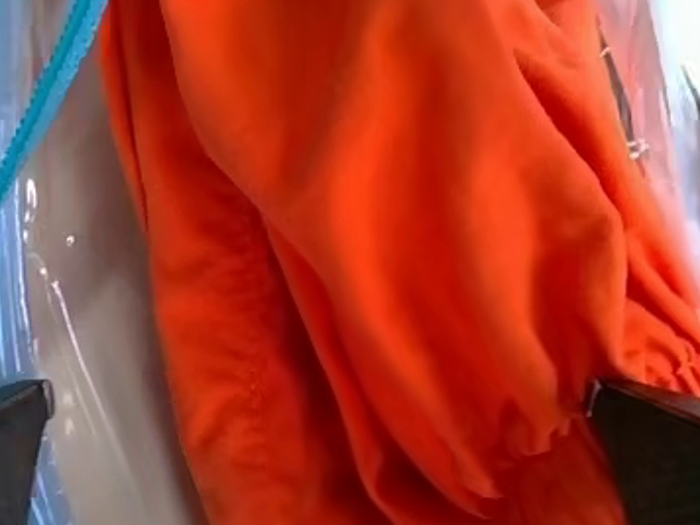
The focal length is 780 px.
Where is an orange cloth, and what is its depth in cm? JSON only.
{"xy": [409, 242], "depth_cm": 10.2}
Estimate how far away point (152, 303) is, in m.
0.121
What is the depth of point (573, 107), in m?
0.110
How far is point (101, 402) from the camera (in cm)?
12.0
